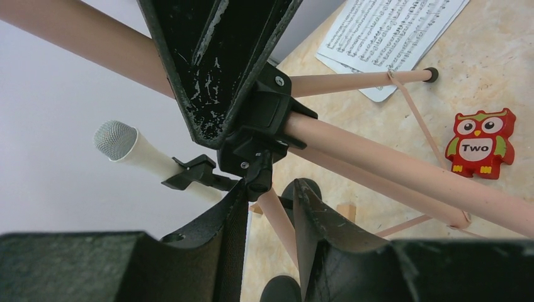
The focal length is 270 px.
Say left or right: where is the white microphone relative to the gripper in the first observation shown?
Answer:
left
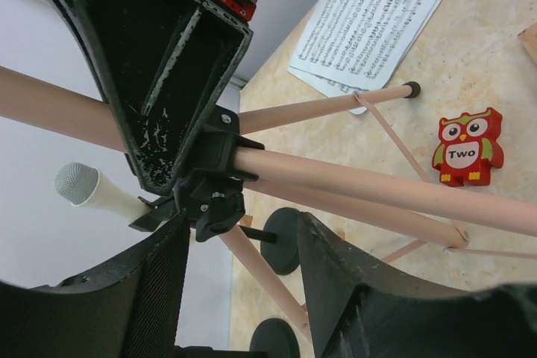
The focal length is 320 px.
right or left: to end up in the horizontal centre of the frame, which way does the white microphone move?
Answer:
right
